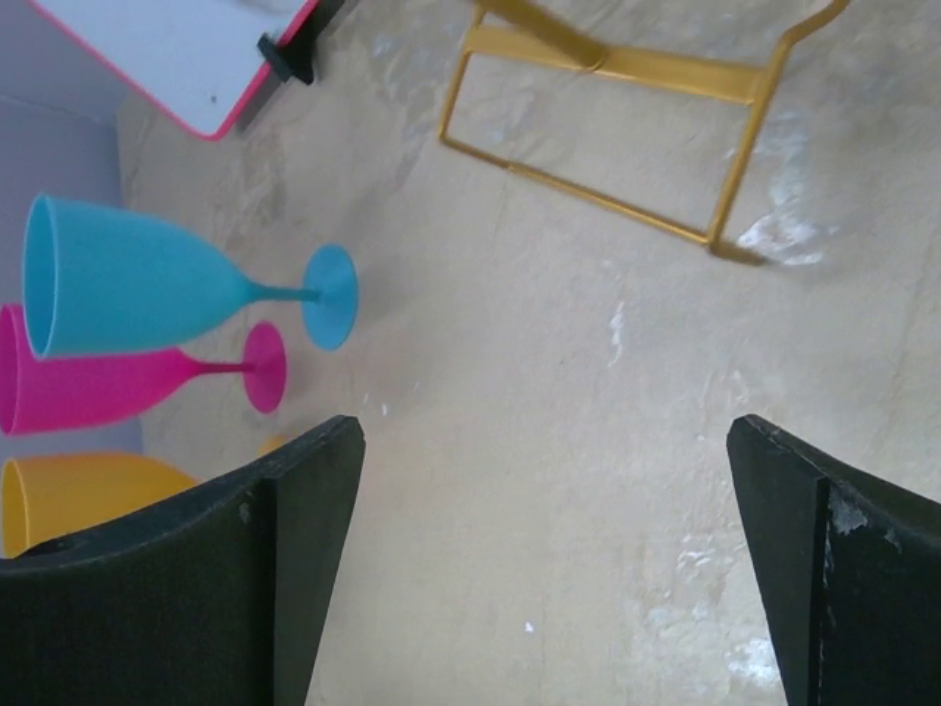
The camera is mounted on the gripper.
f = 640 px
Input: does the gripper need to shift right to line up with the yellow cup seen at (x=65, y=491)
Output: No.
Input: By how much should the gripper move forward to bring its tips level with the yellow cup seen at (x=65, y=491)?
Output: 95 mm.
